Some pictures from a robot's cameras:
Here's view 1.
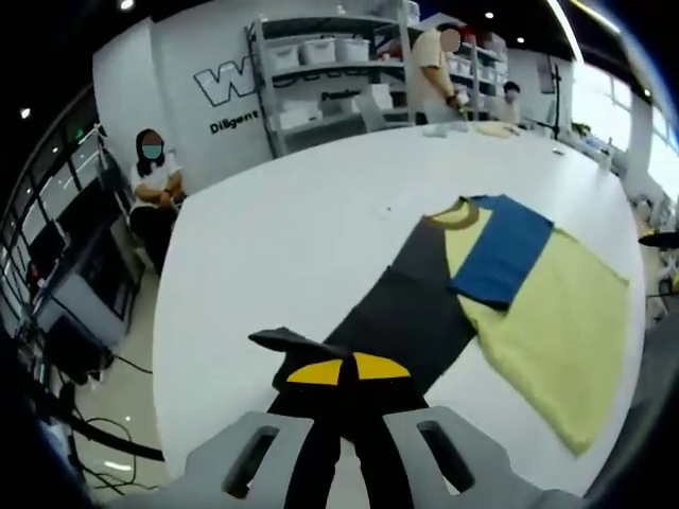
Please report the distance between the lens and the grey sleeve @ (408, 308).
Approximately 24.8 cm
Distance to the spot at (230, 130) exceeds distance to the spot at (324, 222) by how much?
Approximately 144.7 cm
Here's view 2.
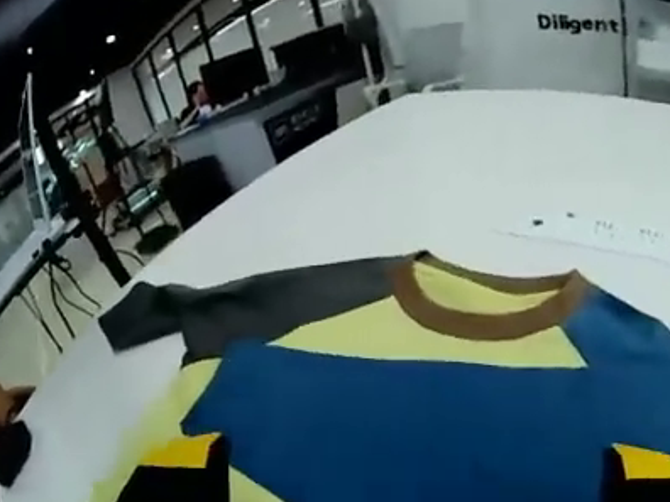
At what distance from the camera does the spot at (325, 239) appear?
Approximately 36.0 cm
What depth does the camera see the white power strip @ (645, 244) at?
Approximately 20.4 cm
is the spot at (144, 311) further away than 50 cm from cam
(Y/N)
N
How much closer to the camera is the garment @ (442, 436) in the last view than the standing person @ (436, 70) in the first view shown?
86.0 cm
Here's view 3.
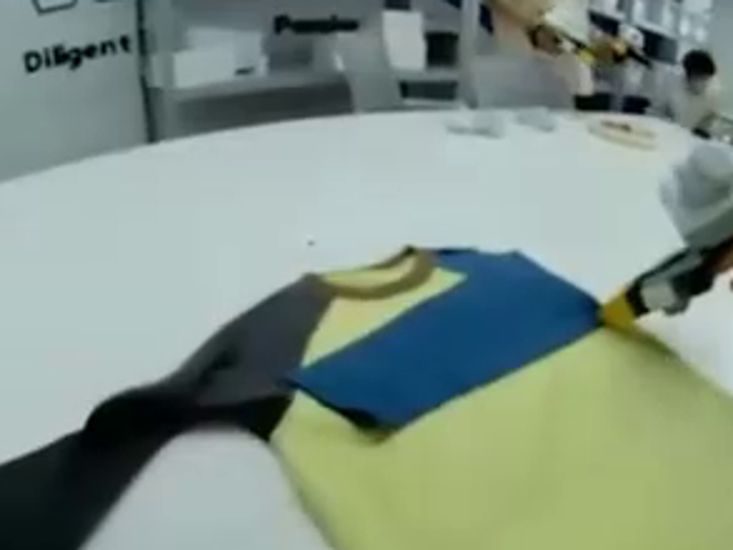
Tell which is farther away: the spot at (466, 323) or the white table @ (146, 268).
The white table @ (146, 268)
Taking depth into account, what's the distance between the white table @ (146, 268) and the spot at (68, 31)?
Approximately 223.8 cm
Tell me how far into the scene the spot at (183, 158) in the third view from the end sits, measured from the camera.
Approximately 168.7 cm
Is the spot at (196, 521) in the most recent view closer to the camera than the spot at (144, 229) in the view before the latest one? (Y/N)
Y
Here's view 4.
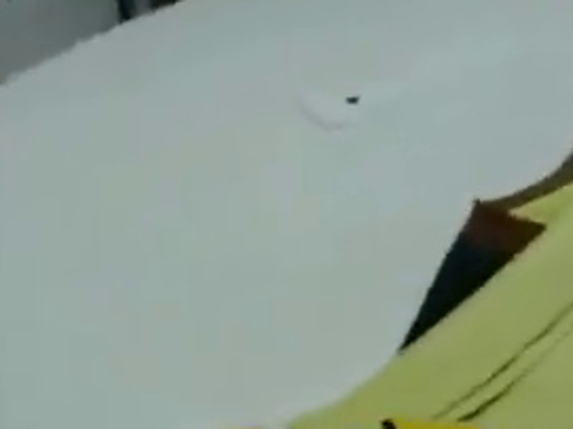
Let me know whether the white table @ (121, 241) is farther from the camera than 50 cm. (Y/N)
N
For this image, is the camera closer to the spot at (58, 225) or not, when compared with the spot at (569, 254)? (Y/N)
N
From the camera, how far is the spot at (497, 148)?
Approximately 24.0 cm
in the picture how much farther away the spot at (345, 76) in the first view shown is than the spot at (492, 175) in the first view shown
Approximately 160.2 cm
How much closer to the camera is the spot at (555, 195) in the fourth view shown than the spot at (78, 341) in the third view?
21.4 cm
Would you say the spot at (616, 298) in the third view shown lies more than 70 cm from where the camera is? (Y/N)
N
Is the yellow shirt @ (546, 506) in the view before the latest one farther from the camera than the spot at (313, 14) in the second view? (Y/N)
N
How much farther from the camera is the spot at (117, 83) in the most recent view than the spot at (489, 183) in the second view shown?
10.5 cm
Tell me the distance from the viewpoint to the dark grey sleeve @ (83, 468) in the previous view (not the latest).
Approximately 28.5 cm
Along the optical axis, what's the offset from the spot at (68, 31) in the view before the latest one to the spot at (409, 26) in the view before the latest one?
Approximately 39.8 cm
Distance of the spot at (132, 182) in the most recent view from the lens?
Approximately 29.2 cm
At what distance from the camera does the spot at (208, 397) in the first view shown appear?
Approximately 18.6 cm
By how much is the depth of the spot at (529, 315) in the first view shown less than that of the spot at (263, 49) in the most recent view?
23.3 cm
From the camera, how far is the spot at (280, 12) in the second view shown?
Approximately 327.8 cm
